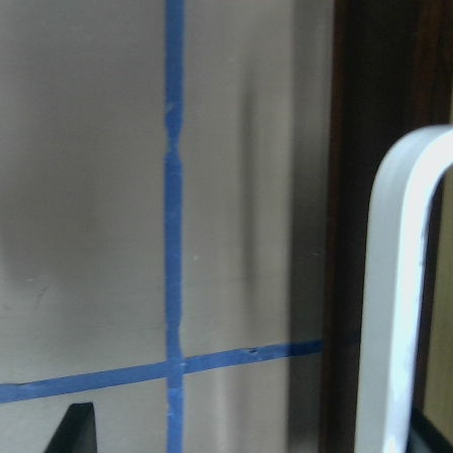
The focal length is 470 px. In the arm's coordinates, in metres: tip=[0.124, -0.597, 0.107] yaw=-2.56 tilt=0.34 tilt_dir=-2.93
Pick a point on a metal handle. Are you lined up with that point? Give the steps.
Metal handle: pixel (398, 302)
Where the gripper would land: (156, 302)
Offset right in the image: about 0.047 m
Offset up in the image: about 0.040 m
Image right, in the arm's axes = (cos(yaw), sin(yaw)) = (cos(-2.56), sin(-2.56)) = (-0.836, -0.549)
Image up, in the arm's axes = (-sin(yaw), cos(yaw)) = (0.549, -0.836)
Move = offset right * image right + offset up * image up = 0.047 * (-0.836, -0.549) + 0.040 * (0.549, -0.836) = (-0.017, -0.059) m
New position = tip + move = (0.124, -0.597) + (-0.017, -0.059) = (0.107, -0.656) m
Length of the move = sqrt((-0.017)^2 + (-0.059)^2) = 0.061 m
Lined up (within 0.02 m)? 0.061 >= 0.02, so no
